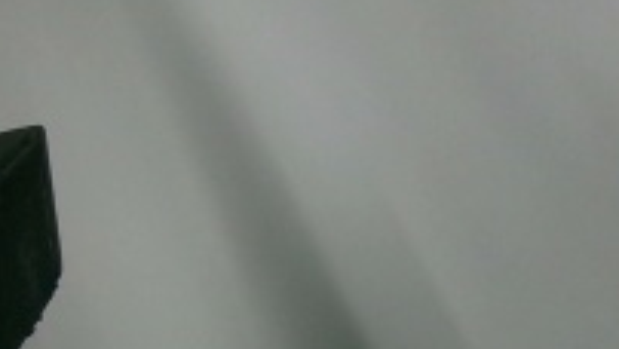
Relative to the camera, pixel [151, 7] is deeper than pixel [491, 298] by 1.3 inches.
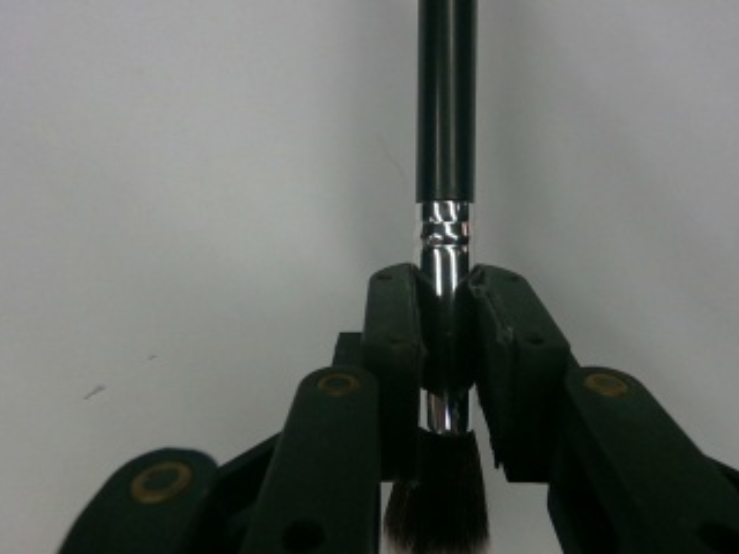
Relative to the camera, pixel [650, 26] is deeper than the black-handled makeup brush near [444, 105] by 2.0 inches.
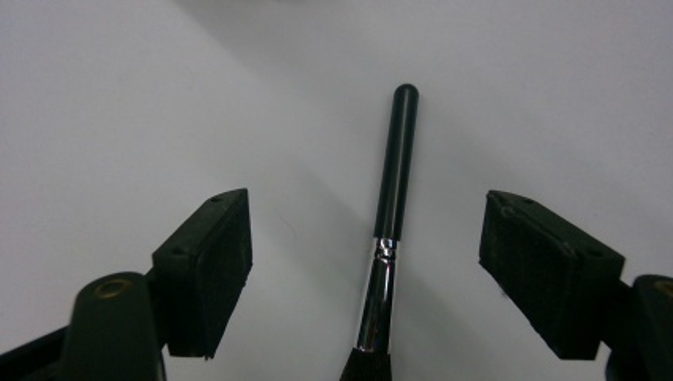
Relative to the camera, pixel [227, 59] is deeper than pixel [449, 275] by 1.0 inches.
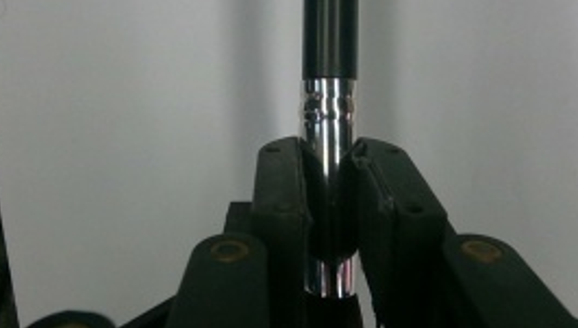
Relative to the camera, pixel [411, 11] is deeper than the brush near [329, 85] by 2.6 inches.
